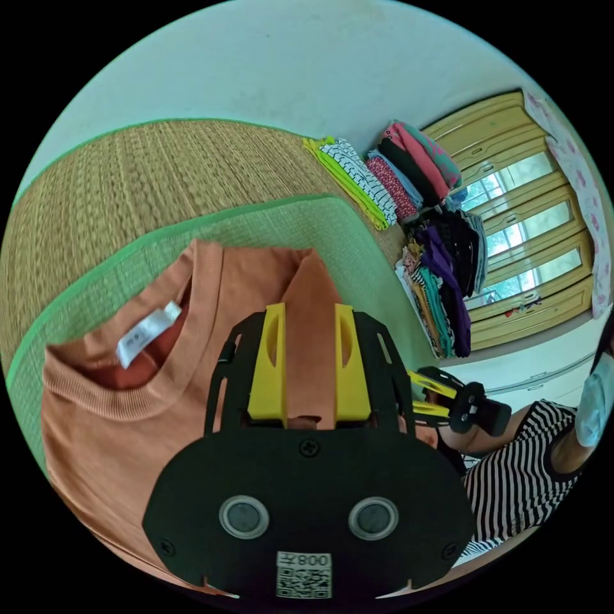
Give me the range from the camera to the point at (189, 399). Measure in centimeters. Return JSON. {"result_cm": 13.2}
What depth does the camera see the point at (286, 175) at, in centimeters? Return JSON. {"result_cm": 32.4}
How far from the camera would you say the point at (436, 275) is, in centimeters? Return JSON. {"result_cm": 48.6}
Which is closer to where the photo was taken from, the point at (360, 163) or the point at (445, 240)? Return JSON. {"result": "point at (360, 163)"}
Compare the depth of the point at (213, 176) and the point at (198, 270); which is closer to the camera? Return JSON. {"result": "point at (198, 270)"}
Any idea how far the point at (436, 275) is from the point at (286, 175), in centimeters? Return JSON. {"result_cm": 51.6}
